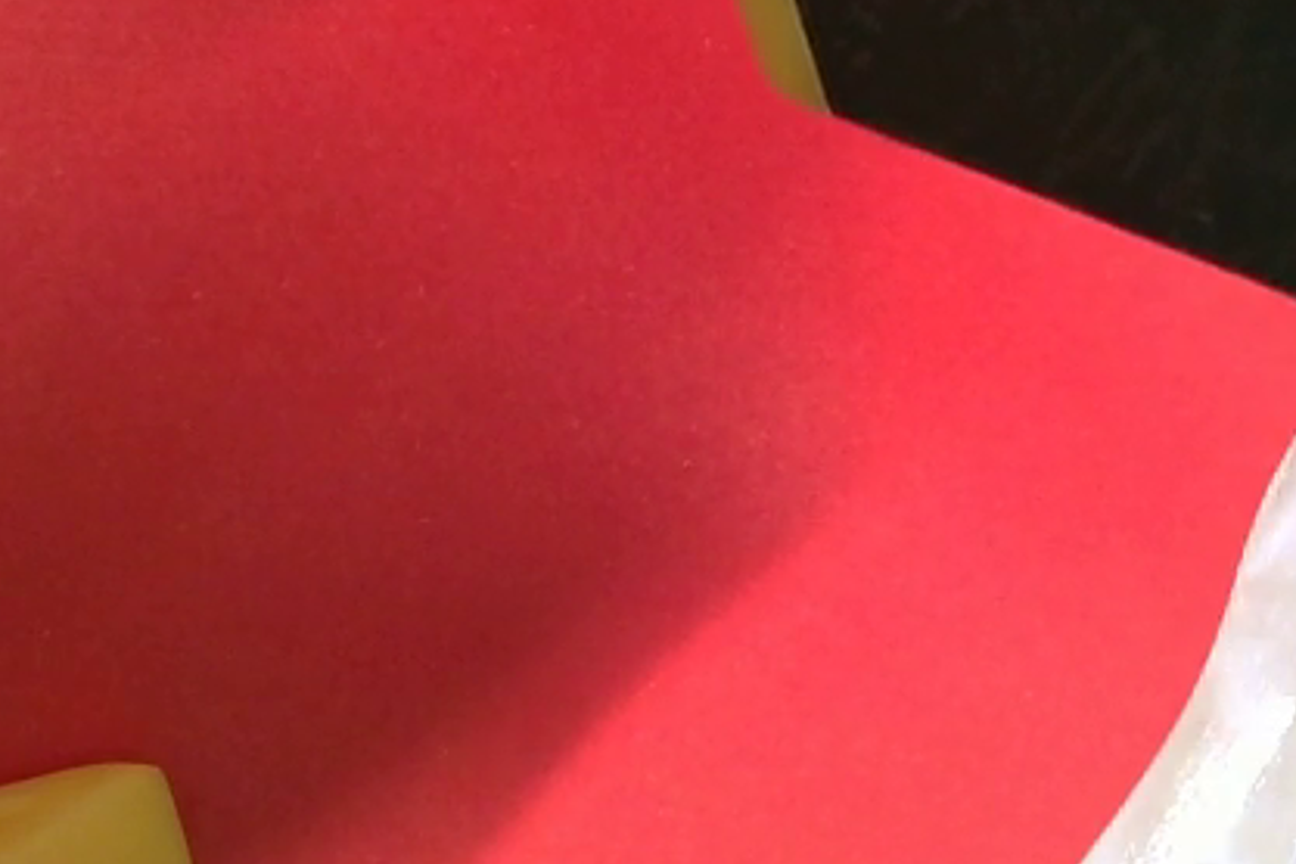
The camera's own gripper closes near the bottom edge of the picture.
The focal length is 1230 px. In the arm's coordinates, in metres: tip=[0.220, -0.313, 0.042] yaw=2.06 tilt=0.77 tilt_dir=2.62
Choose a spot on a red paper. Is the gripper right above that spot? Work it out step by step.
Red paper: pixel (635, 529)
Where the gripper would land: (568, 725)
Error right in the image: about 0.008 m
Error up in the image: about 0.019 m
Image right, in the arm's axes = (cos(yaw), sin(yaw)) = (cos(2.06), sin(2.06)) = (-0.470, 0.883)
Image up, in the arm's axes = (-sin(yaw), cos(yaw)) = (-0.883, -0.470)
Move = error right * image right + error up * image up = 0.008 * (-0.470, 0.883) + 0.019 * (-0.883, -0.470) = (-0.021, -0.002) m
New position = tip + move = (0.220, -0.313) + (-0.021, -0.002) = (0.199, -0.315) m
Length of the move = sqrt((-0.021)^2 + (-0.002)^2) = 0.021 m
Lined up (within 0.02 m)? 0.021 >= 0.02, so no
